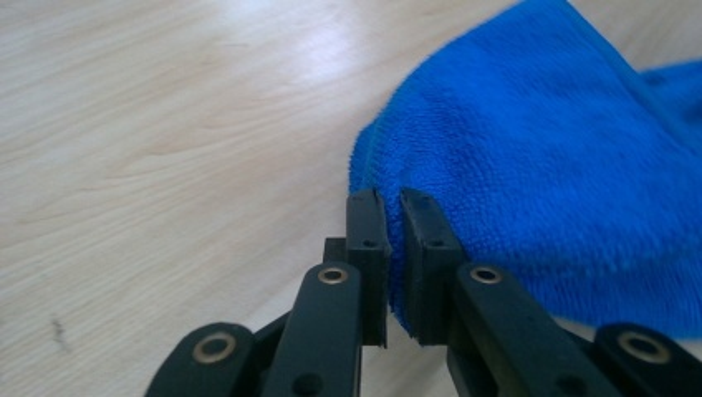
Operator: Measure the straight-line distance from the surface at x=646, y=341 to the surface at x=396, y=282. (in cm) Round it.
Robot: 5 cm.
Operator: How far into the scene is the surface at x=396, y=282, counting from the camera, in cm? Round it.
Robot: 10 cm.
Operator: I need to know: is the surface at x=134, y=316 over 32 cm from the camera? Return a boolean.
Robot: False
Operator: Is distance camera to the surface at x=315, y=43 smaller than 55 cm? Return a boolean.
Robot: True
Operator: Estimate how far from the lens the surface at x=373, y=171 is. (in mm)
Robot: 119 mm.
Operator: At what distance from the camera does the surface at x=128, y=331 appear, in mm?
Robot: 138 mm.
